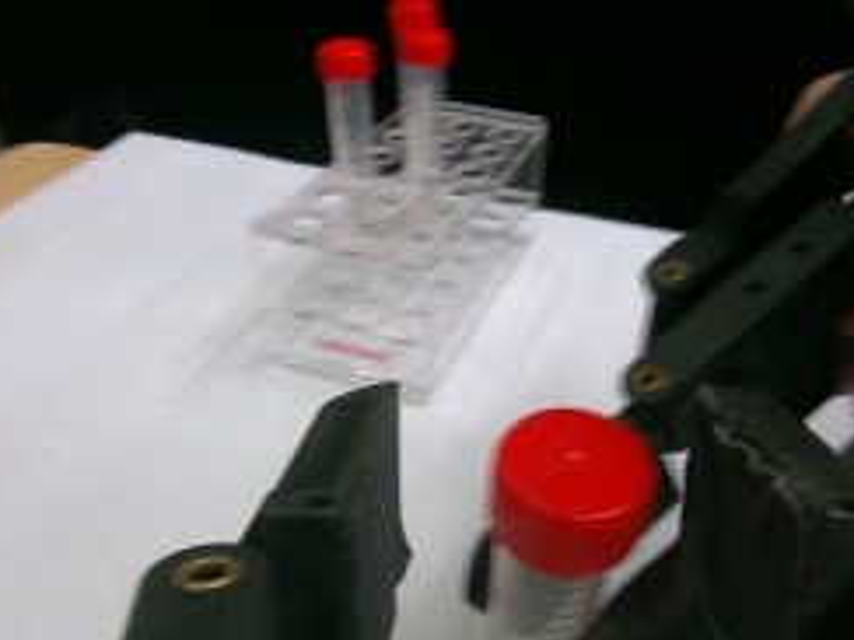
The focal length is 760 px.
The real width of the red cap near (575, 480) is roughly 2.0 centimeters.
